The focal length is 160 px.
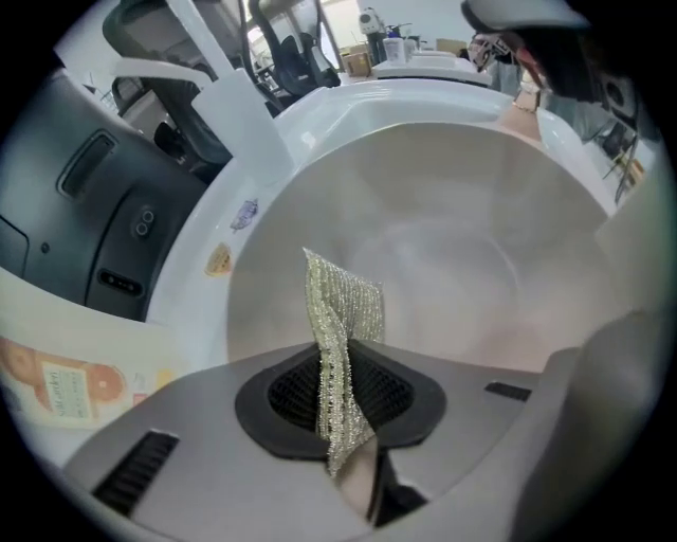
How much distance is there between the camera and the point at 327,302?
10.0 centimetres

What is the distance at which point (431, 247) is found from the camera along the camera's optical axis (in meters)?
0.161

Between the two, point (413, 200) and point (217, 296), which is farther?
point (413, 200)

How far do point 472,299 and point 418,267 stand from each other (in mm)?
65

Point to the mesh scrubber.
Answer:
[341, 307]

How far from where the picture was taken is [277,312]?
126 millimetres

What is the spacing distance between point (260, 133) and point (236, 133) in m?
0.024

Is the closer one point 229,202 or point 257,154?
point 257,154

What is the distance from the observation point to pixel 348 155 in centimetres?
14.8

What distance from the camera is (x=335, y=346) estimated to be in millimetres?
87

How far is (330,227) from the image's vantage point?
0.572 ft

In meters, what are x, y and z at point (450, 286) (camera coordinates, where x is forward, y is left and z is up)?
(0.142, -0.116, -0.020)

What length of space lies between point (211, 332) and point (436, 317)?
0.716 ft

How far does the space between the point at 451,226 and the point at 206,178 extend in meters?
0.678

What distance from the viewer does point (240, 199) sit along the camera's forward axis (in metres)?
0.164

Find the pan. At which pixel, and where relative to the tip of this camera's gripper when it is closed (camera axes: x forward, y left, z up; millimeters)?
(465, 245), offset (36, -134, 77)

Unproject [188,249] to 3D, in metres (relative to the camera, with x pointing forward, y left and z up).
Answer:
(0.147, 0.173, 0.021)

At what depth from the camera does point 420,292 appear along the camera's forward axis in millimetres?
151

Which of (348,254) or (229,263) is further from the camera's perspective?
(348,254)
